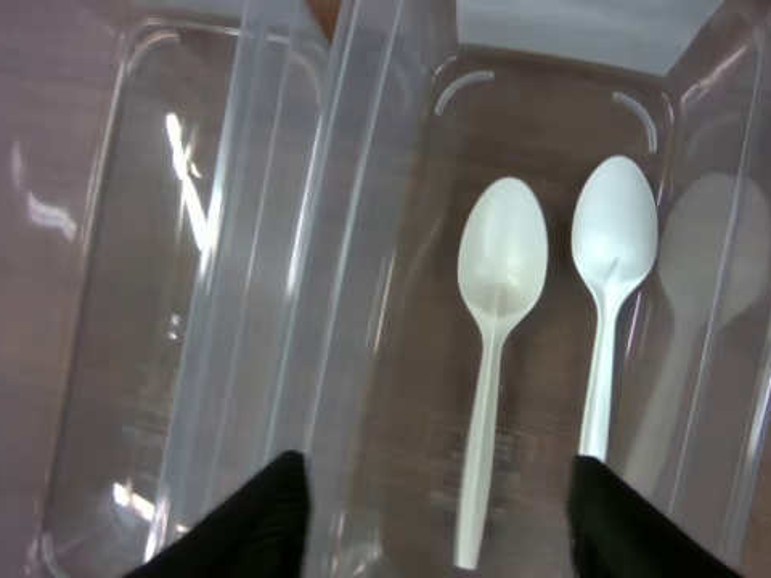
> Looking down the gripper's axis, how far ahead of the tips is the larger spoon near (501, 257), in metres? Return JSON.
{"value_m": 0.133}
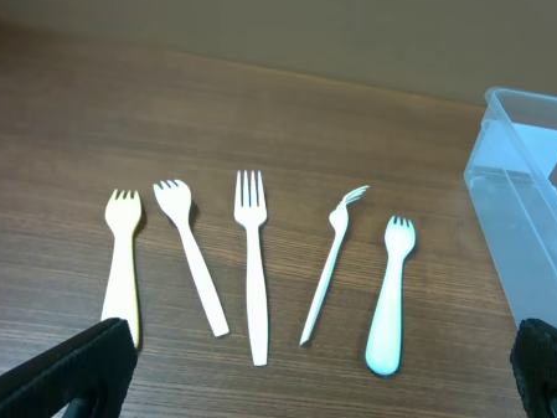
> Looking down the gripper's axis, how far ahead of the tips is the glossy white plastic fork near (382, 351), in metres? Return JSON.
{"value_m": 0.118}
